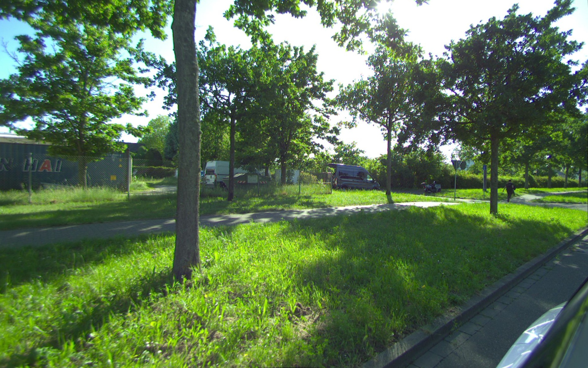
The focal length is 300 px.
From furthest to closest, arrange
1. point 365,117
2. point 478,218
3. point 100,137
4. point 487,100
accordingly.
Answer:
point 365,117, point 100,137, point 487,100, point 478,218

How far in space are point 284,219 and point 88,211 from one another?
583 cm

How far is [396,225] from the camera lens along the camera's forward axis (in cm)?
828

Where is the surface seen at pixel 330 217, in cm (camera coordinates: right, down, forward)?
(122, 106, 917)

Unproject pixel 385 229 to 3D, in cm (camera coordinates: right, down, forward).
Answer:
(252, 124, 800)

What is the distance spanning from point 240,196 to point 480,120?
10.2 meters

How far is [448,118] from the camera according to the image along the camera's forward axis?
40.9 feet

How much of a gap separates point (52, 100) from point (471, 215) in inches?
694

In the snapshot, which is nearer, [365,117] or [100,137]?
[100,137]

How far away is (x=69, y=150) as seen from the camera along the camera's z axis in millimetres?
13411

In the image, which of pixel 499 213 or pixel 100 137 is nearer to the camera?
pixel 499 213

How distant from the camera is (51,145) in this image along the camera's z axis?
43.6 ft

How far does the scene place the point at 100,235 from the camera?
19.2ft

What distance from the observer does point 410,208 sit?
38.0 ft

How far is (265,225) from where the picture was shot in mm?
7225

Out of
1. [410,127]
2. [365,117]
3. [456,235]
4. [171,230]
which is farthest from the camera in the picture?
[365,117]

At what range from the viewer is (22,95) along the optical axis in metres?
12.0

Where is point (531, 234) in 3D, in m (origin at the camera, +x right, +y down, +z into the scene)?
(5.90, 1.26, 7.43)

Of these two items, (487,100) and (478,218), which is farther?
(487,100)

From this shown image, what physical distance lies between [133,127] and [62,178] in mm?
8263

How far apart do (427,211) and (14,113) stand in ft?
58.4

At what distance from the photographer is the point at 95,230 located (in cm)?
657

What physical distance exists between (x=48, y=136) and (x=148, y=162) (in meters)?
51.5
